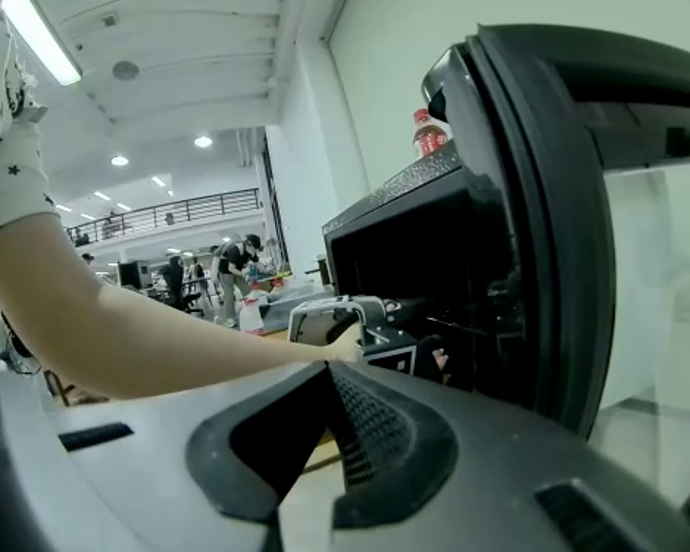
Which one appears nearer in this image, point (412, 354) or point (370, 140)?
point (412, 354)

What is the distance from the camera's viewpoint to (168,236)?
152.26 inches

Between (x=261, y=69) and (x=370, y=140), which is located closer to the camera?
(x=370, y=140)

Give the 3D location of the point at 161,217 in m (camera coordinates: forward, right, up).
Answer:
(3.774, -3.951, 1.194)

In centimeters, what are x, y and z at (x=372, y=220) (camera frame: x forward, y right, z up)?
(23.8, 3.1, 6.1)

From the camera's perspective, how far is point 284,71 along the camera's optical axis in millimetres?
1428

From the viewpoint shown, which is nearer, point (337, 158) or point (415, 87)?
point (415, 87)

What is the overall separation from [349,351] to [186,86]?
8.516 feet

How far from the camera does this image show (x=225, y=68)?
1326 mm

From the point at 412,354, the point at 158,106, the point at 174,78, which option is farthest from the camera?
the point at 158,106

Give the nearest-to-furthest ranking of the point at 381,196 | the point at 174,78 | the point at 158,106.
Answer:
the point at 381,196, the point at 174,78, the point at 158,106

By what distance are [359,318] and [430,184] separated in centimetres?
13.5

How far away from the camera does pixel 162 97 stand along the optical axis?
1326 mm

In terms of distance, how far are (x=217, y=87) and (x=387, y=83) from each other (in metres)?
1.861

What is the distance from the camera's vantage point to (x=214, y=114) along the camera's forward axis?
1736 mm

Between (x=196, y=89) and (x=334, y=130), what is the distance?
1.657 meters

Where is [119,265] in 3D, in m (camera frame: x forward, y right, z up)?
(2.163, -3.014, 0.059)

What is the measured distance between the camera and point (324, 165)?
120.5cm

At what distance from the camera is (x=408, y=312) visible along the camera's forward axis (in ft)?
0.797

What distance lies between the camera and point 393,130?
0.896m

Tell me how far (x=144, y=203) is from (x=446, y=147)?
18.539 feet

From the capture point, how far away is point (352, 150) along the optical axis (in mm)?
1179

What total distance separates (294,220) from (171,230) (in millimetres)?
3532
